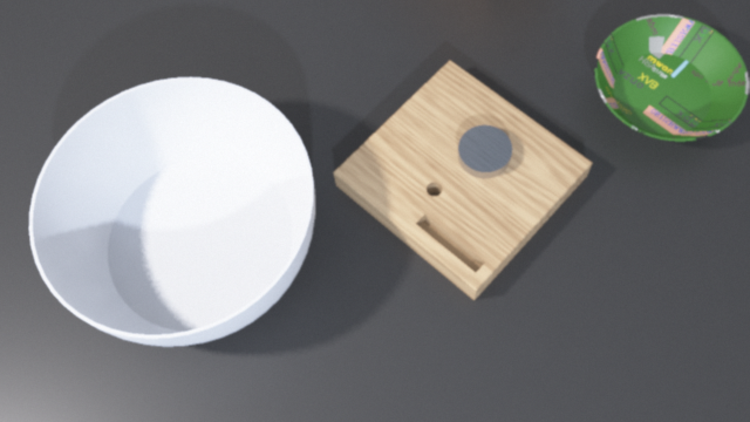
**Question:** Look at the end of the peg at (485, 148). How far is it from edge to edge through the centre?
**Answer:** approximately 29 mm

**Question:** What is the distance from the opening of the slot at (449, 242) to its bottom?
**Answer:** approximately 8 mm

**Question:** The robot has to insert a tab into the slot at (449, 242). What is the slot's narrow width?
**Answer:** approximately 8 mm

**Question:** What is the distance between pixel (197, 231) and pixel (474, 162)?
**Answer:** approximately 156 mm

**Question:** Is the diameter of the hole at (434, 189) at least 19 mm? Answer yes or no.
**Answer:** no

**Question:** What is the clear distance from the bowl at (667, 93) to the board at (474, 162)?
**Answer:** approximately 28 mm

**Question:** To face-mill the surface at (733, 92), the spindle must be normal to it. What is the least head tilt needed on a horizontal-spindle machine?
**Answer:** approximately 36 degrees

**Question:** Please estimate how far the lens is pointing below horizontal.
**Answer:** approximately 66 degrees

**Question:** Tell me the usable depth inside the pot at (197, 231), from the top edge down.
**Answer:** approximately 55 mm

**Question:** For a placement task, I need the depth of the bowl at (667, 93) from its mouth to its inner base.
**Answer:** approximately 17 mm

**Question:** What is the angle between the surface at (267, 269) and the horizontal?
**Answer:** approximately 0 degrees

